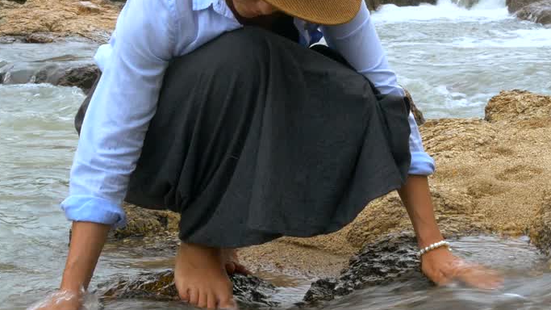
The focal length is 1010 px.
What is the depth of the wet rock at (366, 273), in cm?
293.4
